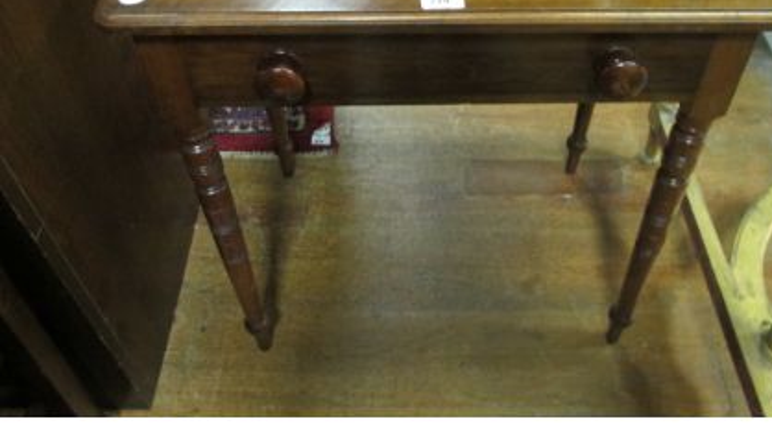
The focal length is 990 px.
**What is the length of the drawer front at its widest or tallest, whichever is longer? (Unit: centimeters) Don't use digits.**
Sixty centimetres.

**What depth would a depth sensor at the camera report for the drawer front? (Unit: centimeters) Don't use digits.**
One hundred fifteen centimetres.

